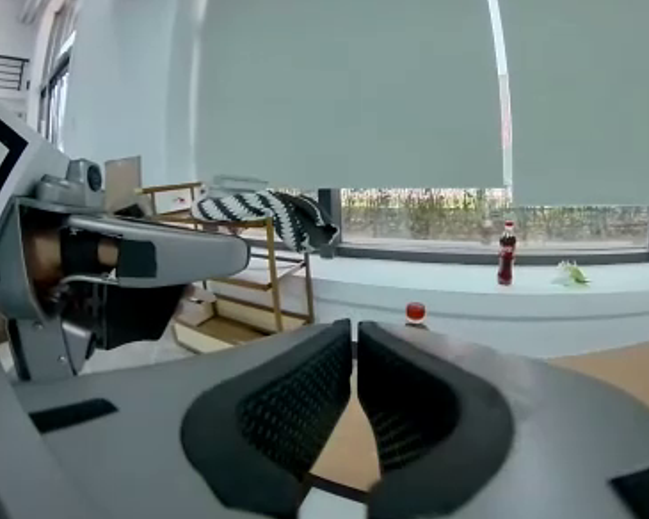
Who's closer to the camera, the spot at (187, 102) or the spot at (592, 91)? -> The spot at (592, 91)
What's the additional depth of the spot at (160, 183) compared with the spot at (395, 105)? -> 56.6 cm
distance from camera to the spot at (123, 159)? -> 171.2 cm
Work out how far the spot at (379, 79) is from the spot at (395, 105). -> 15.1 cm
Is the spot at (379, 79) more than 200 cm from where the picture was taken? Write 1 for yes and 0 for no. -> 0
